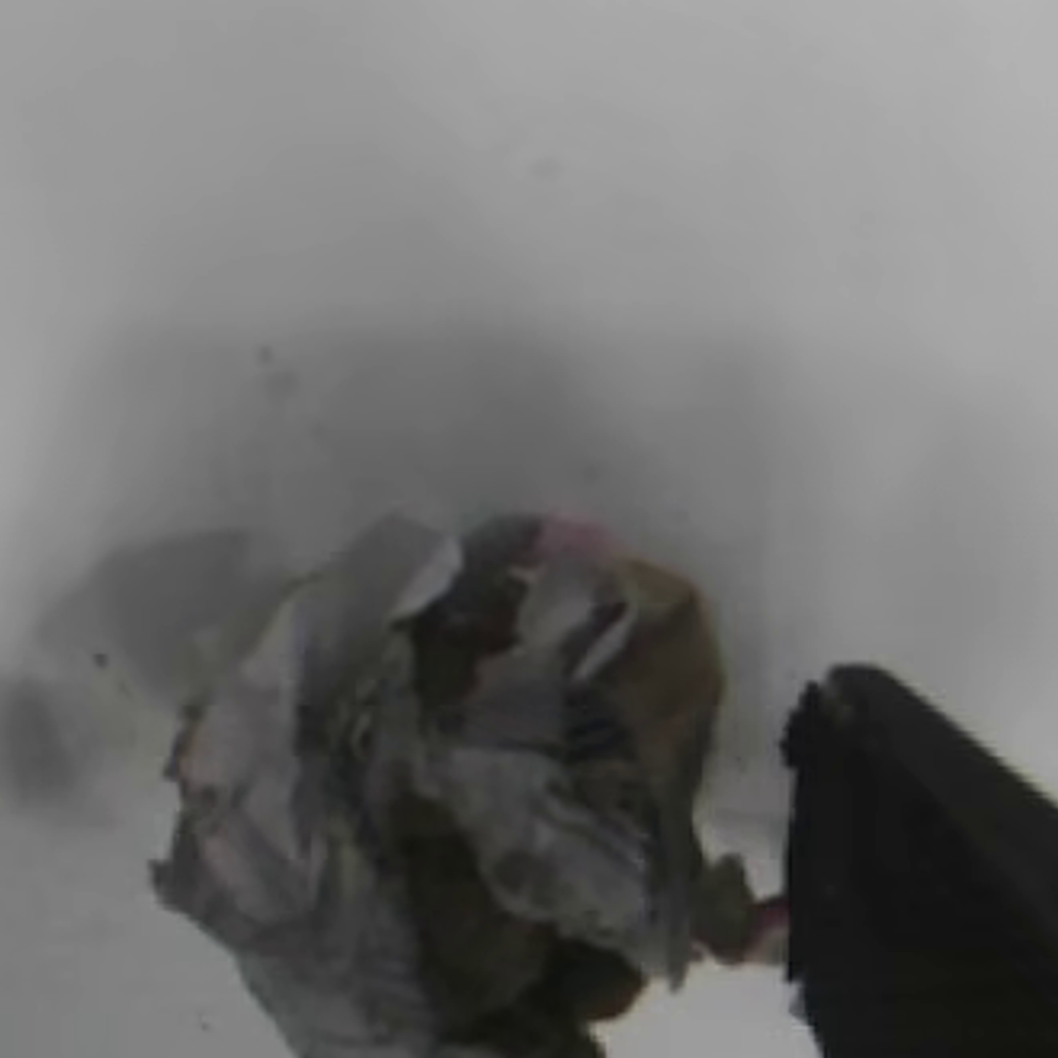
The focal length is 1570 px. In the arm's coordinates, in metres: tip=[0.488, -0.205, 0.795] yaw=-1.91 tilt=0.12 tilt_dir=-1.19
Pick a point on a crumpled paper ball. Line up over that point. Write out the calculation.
Crumpled paper ball: at (450, 851)
Going straight down, the gripper lands at: (371, 717)
Error right in the picture ≈ 0.005 m
Error up in the picture ≈ -0.008 m
Picture right, in the arm's axes = (cos(yaw), sin(yaw)) = (cos(-1.91), sin(-1.91)) = (-0.333, -0.943)
Picture up, in the arm's axes = (-sin(yaw), cos(yaw)) = (0.943, -0.333)
Move = error right * picture right + error up * picture up = 0.005 * (-0.333, -0.943) + (-0.008) * (0.943, -0.333) = (-0.009, -0.002) m
New position = tip + move = (0.488, -0.205) + (-0.009, -0.002) = (0.479, -0.207) m
Distance to move = sqrt((-0.009)^2 + (-0.002)^2) = 0.009 m
Lined up already (within 0.02 m)? 0.009 < 0.02, so yes
